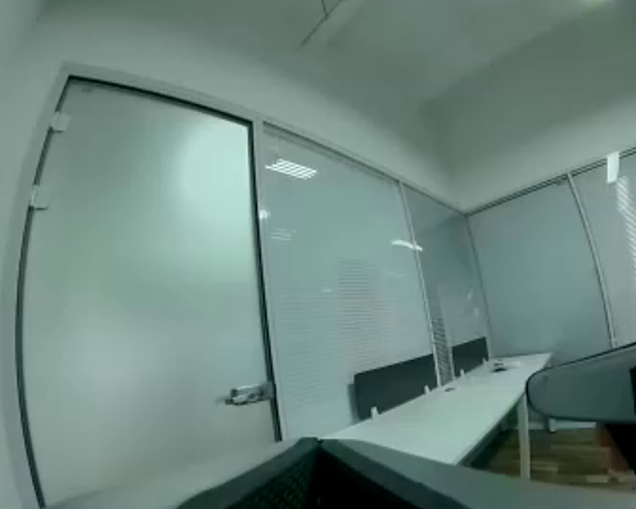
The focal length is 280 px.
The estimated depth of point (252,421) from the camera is 3.0 feet.
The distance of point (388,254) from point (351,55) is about 6.6 feet.
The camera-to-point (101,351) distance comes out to 2.3 feet.
